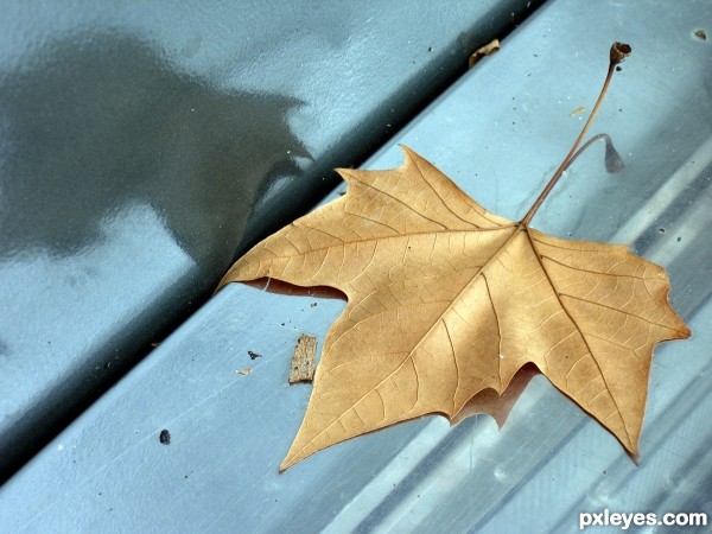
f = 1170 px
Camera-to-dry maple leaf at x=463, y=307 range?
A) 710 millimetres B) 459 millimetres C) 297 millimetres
C
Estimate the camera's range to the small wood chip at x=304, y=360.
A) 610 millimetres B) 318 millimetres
B
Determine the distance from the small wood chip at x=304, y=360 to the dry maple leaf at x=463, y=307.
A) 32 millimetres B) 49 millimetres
B
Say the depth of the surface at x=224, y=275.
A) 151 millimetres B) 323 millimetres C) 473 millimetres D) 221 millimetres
B
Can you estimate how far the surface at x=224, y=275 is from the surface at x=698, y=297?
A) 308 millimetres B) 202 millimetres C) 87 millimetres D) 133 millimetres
D
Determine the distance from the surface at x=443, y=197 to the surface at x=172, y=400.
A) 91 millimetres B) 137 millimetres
A
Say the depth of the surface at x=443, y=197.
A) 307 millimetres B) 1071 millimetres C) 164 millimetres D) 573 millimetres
A
